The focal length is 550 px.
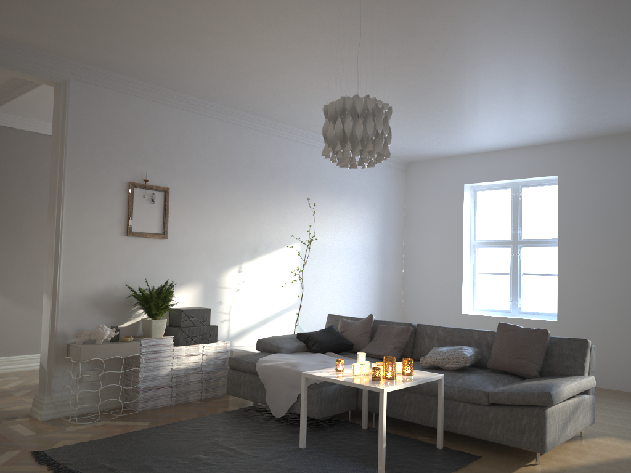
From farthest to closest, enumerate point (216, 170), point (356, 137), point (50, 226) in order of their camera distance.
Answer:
point (216, 170) > point (50, 226) > point (356, 137)

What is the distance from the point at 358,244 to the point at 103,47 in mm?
3982

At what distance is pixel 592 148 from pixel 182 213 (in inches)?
180

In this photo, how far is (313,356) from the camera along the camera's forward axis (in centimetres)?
475

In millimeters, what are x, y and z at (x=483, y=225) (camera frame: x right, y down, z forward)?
(2243, -259, 7300)

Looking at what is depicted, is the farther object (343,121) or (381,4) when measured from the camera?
(381,4)

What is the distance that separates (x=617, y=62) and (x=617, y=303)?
2955 mm

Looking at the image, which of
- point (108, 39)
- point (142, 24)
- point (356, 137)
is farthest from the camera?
point (108, 39)

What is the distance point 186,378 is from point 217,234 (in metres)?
1.41

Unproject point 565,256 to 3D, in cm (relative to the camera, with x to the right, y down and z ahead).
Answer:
(289, 13, 633)

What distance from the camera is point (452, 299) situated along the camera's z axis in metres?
7.27

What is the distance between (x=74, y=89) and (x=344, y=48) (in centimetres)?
219

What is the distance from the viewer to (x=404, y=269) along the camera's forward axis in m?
7.80

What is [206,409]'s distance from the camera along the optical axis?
458 centimetres

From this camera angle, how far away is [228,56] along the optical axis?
13.5 feet

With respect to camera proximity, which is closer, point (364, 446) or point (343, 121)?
point (343, 121)

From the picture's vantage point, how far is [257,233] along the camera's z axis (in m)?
5.79

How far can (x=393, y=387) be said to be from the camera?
10.8 ft

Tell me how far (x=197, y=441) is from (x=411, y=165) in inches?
207

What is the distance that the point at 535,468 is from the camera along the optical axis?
3396 mm

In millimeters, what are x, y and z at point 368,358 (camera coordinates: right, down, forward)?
(471, 1011, 4886)

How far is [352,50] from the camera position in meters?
3.94

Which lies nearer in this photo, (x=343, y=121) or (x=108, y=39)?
(x=343, y=121)
